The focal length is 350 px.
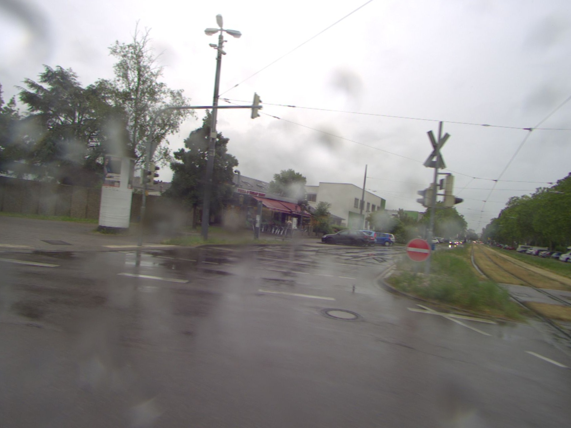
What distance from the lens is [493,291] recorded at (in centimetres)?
826

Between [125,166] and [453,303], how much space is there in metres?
15.8

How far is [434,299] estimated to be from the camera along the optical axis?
8155 mm

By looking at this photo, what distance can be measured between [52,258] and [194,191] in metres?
17.1

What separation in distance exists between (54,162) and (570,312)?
49.8 metres

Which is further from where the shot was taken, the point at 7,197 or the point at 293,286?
the point at 7,197

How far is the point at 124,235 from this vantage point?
17283 millimetres

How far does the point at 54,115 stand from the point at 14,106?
28348mm

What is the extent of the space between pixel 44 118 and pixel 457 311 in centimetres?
5367

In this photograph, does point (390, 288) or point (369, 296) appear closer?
point (369, 296)

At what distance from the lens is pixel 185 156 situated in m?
25.4

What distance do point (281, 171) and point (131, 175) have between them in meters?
28.7

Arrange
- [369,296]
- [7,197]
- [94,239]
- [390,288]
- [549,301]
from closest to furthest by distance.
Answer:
1. [369,296]
2. [390,288]
3. [549,301]
4. [94,239]
5. [7,197]

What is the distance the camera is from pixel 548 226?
64.7 m

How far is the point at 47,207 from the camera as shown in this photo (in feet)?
81.7

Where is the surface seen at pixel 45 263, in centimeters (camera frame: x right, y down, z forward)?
(-542, 107, 774)

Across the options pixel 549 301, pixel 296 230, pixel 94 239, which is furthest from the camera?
pixel 296 230

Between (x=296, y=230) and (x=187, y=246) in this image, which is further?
(x=296, y=230)

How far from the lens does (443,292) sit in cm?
803

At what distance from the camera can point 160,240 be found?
56.0ft

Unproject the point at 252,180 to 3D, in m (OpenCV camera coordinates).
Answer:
(-5.17, -5.00, 55.01)

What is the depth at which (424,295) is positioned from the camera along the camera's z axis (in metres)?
8.59

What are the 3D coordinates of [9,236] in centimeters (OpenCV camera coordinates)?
(-930, 73, 1153)
